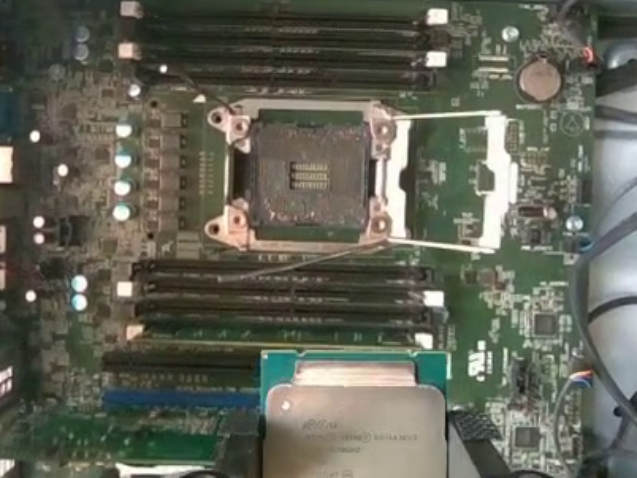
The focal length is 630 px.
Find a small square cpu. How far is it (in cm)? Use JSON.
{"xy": [355, 420], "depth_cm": 14.5}
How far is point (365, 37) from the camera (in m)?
0.32
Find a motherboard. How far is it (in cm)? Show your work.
Location: (257, 174)
Edges: (19, 240), (583, 232)
Apparent size = sqrt((583 - 19)^2 + (240 - 232)^2) = 564 px
Physical size ≈ 28.7 cm
Depth = focal length * physical size / apparent size = 630 * 28.7 / 564 = 32.1 cm
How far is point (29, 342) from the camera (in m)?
0.32
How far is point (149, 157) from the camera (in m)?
0.32
